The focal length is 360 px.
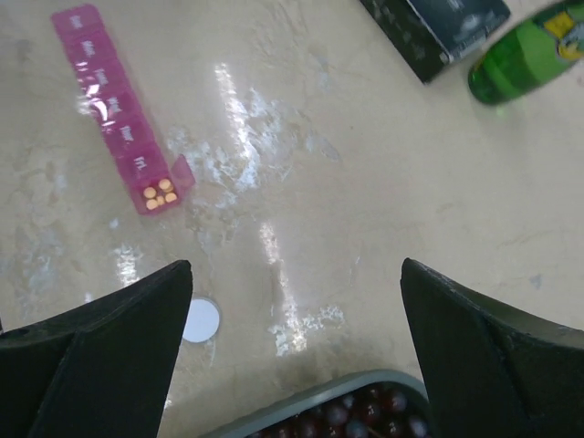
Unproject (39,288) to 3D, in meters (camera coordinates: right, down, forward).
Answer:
(-0.228, 0.056, 0.312)

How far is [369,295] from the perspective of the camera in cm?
36.6

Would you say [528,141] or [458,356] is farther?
[528,141]

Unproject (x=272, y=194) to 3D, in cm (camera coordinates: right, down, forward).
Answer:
(-2.7, -3.0, 35.9)

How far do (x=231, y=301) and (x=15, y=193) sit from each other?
0.704 ft

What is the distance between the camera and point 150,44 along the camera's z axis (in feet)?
1.15

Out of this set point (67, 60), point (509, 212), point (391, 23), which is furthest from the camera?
point (509, 212)

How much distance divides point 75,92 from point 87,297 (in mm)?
191

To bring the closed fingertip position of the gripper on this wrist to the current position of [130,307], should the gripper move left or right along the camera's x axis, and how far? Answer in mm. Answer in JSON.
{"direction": "left", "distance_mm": 43}

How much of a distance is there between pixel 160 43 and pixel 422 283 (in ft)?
1.17

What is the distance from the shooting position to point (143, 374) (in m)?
0.10

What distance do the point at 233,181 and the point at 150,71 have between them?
135 mm

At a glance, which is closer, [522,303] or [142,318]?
[142,318]

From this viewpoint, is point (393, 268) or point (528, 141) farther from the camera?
point (528, 141)

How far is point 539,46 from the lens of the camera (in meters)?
0.32

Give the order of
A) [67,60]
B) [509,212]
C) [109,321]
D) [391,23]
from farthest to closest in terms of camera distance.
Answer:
[509,212] → [391,23] → [67,60] → [109,321]

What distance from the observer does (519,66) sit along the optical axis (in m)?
0.35

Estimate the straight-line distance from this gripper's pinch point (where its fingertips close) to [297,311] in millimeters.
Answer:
213

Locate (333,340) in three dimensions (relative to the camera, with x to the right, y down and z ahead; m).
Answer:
(0.034, 0.115, 0.354)

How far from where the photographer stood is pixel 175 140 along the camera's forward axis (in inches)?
13.66

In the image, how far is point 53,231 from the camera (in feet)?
1.05

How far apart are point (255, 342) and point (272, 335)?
0.058ft

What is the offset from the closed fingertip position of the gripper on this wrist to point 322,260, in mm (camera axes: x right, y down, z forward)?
(25, 18, 212)

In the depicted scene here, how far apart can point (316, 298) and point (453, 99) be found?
0.28m

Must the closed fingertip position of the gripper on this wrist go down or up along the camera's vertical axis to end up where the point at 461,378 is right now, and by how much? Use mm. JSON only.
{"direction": "down", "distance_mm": 23}

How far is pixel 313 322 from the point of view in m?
0.35

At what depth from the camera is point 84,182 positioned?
32.8 cm
